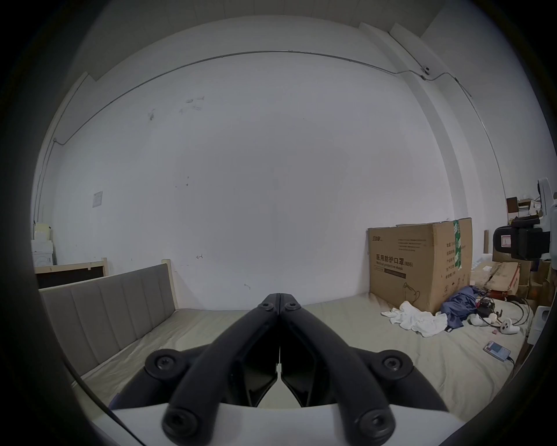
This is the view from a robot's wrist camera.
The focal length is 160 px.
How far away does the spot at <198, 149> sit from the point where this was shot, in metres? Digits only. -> 1.140
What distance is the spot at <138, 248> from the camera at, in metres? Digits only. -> 1.047
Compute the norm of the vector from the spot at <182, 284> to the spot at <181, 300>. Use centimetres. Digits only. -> 13.9
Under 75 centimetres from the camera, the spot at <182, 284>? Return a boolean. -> False
